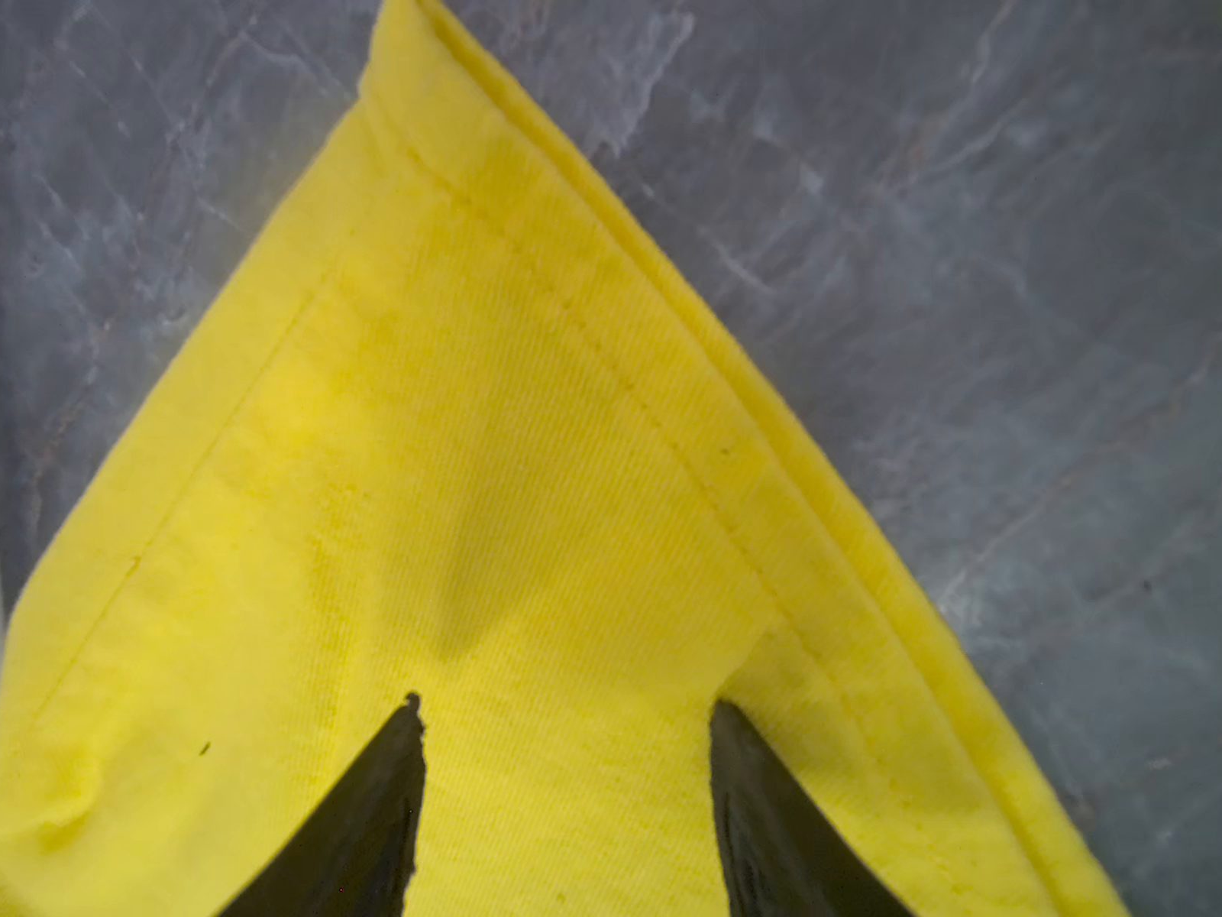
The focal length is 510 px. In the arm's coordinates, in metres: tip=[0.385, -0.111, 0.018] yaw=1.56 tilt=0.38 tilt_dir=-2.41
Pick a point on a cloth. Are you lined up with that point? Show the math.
Cloth: pixel (463, 475)
Going straight down, the gripper lands at: (566, 728)
Error right in the picture ≈ -0.019 m
Error up in the picture ≈ 0.045 m
Picture right, in the arm's axes = (cos(yaw), sin(yaw)) = (cos(1.56), sin(1.56)) = (0.011, 1.000)
Picture up, in the arm's axes = (-sin(yaw), cos(yaw)) = (-1.000, 0.011)
Move = error right × picture right + error up × picture up = -0.019 × (0.011, 1.000) + 0.045 × (-1.000, 0.011) = (-0.045, -0.019) m
Goal = tip + move = (0.385, -0.111) + (-0.045, -0.019) = (0.340, -0.130) m
Distance to move = √((-0.045)² + (-0.019)²) = 0.049 m
Lined up (within 0.02 m)? 0.049 ≥ 0.02, so no
